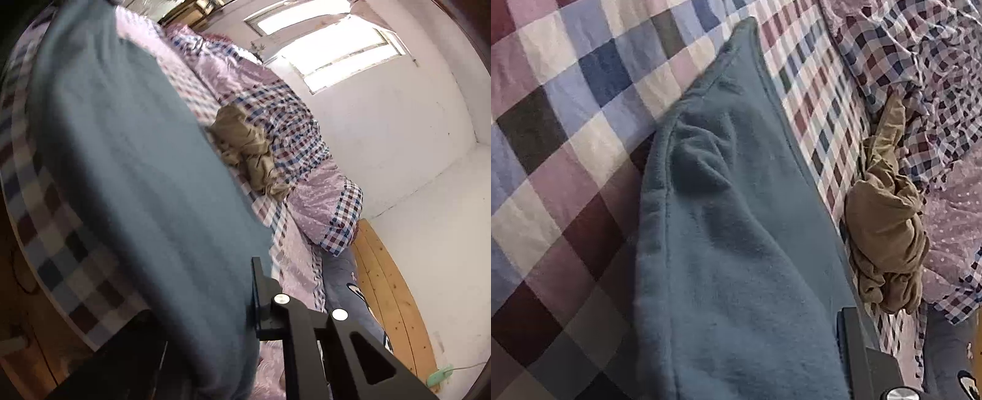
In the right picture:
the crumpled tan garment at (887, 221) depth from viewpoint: 45.1 cm.
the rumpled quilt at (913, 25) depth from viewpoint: 72.6 cm.
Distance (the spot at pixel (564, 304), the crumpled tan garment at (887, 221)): 39.6 cm.
